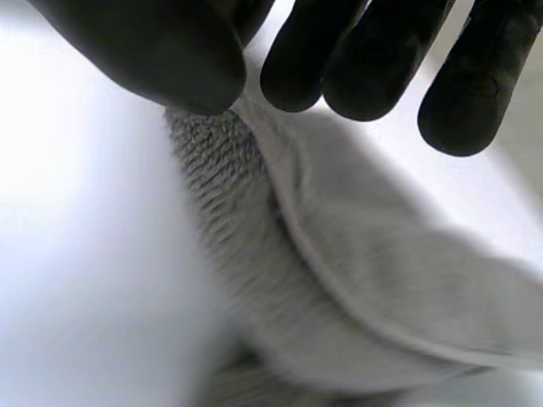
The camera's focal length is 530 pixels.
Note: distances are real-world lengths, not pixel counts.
**Question:** Tell me how far it is between pixel column 288, row 403 and pixel column 507, row 177. Answer in a sentence.
**Answer:** A straight line from pixel column 288, row 403 to pixel column 507, row 177 would be 19.0 inches long.

**Question:** Tell me how far it is between pixel column 228, row 379 and pixel column 117, row 358. Answer in a sentence.
**Answer:** A straight line from pixel column 228, row 379 to pixel column 117, row 358 would be 2.7 inches long.

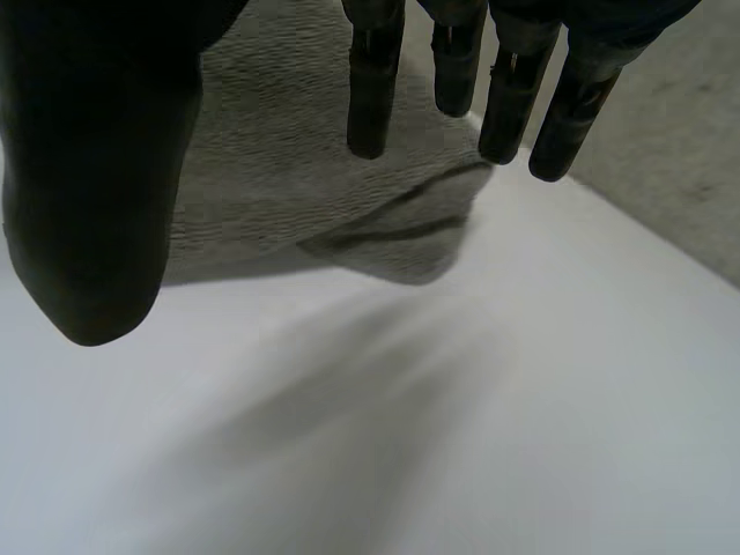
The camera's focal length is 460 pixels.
**Question:** Tell me how far it is between pixel column 665, row 110 and pixel column 323, row 365. Answer in a sentence.
**Answer:** A straight line from pixel column 665, row 110 to pixel column 323, row 365 would be 21.6 inches long.

**Question:** Tell me how far it is between pixel column 339, row 523 and pixel column 78, row 468. Answer in a sentence.
**Answer:** A straight line from pixel column 339, row 523 to pixel column 78, row 468 would be 5.2 inches long.

